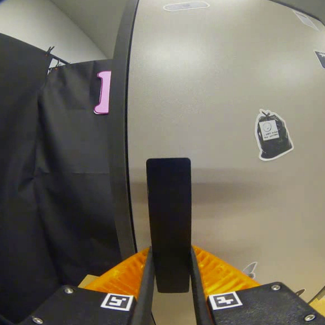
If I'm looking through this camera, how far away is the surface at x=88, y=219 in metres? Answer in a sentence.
The estimated depth of the surface at x=88, y=219 from the camera is 0.841 m.

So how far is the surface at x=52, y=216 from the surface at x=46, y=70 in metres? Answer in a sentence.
Taking depth into account, the surface at x=52, y=216 and the surface at x=46, y=70 are 1.055 m apart.

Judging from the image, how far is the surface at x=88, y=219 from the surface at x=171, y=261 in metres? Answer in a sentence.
The surface at x=88, y=219 and the surface at x=171, y=261 are 0.853 m apart.

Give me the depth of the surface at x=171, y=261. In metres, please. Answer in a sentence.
The z-distance from the camera to the surface at x=171, y=261 is 0.120 m.

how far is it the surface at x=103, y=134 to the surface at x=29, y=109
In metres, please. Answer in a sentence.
The segment joining the surface at x=103, y=134 and the surface at x=29, y=109 has a length of 0.496 m.

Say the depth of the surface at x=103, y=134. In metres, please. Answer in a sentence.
The camera's distance to the surface at x=103, y=134 comes out to 0.932 m.

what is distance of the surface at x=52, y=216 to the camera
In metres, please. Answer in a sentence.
The surface at x=52, y=216 appears at a camera distance of 0.807 m.

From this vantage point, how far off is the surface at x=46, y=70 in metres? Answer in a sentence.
Looking through the camera, the surface at x=46, y=70 is about 0.893 m away.

